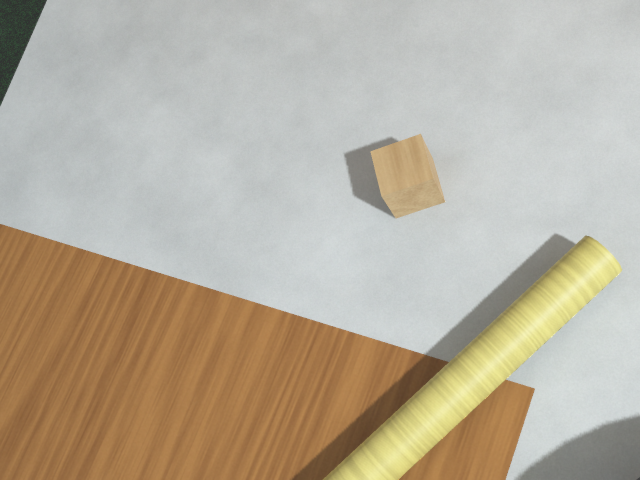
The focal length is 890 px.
<question>distance from camera to the block at (x=407, y=176) in centimeters? Tell me briefly.</question>
<answer>The depth of the block at (x=407, y=176) is 48.1 centimeters.</answer>
<question>I want to know how far the surface at (x=495, y=383) is from the camera. In centimeters, please. Tell me briefly.</question>
<answer>The scene depth at the surface at (x=495, y=383) is 43.3 centimeters.</answer>
<question>the surface at (x=519, y=305) or the surface at (x=229, y=98) nearer to camera
Use a full sentence.</question>
<answer>Between the surface at (x=519, y=305) and the surface at (x=229, y=98), the lens is nearest to the surface at (x=519, y=305).</answer>
<question>need distance the surface at (x=519, y=305) to the block at (x=407, y=176)
In centimeters, please. Use a full sentence.</question>
<answer>The direct distance between the surface at (x=519, y=305) and the block at (x=407, y=176) works out to 9.4 centimeters.</answer>
